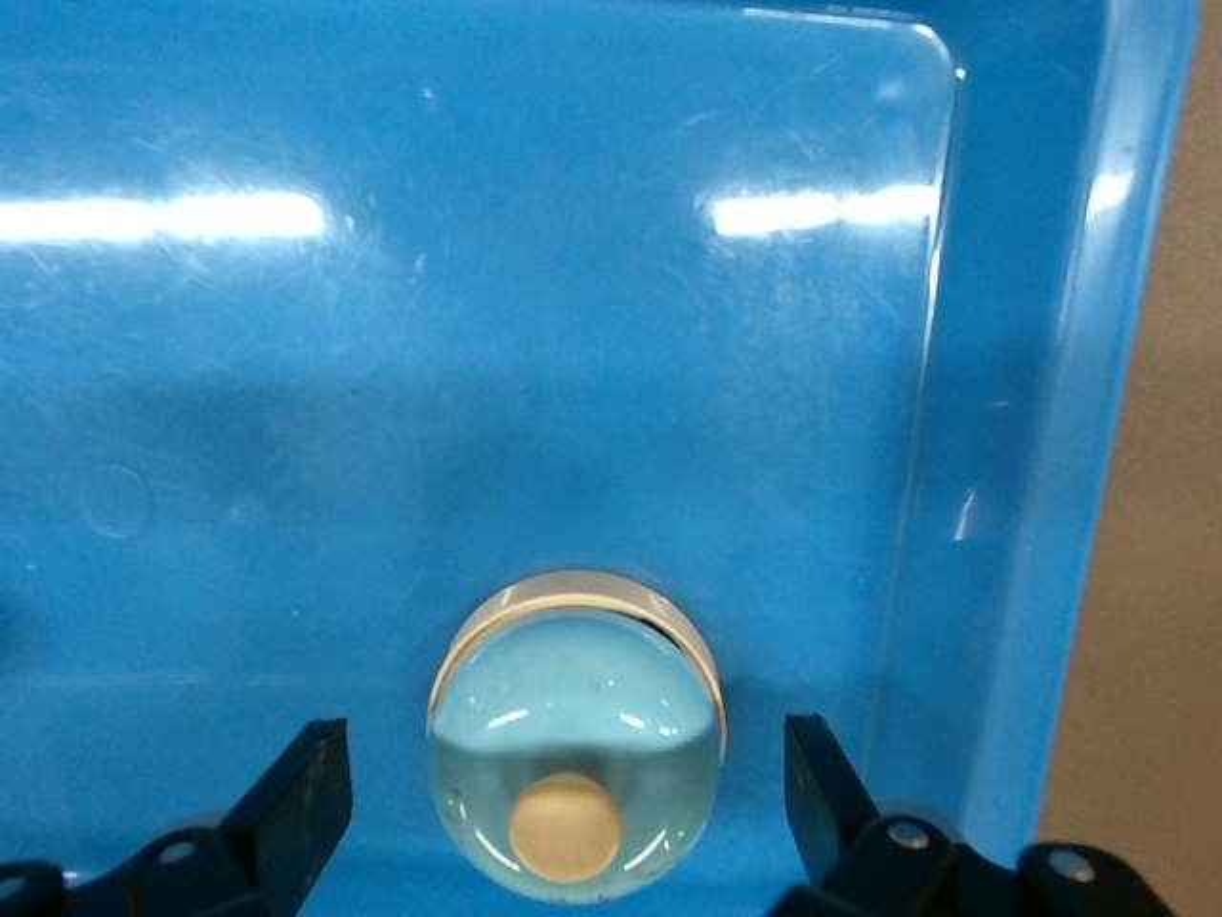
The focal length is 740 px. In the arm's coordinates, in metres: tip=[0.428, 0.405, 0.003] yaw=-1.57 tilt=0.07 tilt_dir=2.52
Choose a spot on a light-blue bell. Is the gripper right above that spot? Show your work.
Light-blue bell: pixel (575, 688)
Going straight down, the gripper lands at: (566, 730)
Offset right in the image ~ 0.005 m
Offset up in the image ~ 0.024 m
Image right, in the arm's axes = (cos(yaw), sin(yaw)) = (cos(-1.57), sin(-1.57)) = (0.001, -1.000)
Image up, in the arm's axes = (-sin(yaw), cos(yaw)) = (1.000, 0.001)
Move = offset right * image right + offset up * image up = 0.005 * (0.001, -1.000) + 0.024 * (1.000, 0.001) = (0.024, -0.005) m
Goal = tip + move = (0.428, 0.405) + (0.024, -0.005) = (0.452, 0.400) m
Length of the move = sqrt(0.024**2 + (-0.005)**2) = 0.025 m
Lined up (within 0.02 m)? 0.025 >= 0.02, so no
